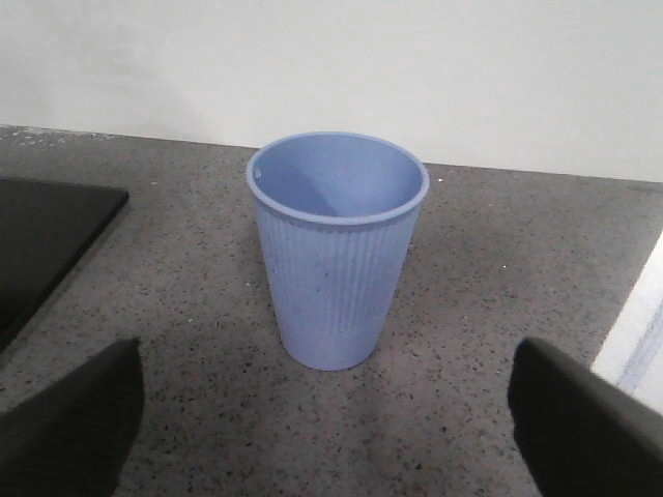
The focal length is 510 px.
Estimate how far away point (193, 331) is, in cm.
29.0
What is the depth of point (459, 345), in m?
0.293
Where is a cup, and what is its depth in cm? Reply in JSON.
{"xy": [336, 243], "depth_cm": 20.5}
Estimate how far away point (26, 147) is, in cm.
45.4
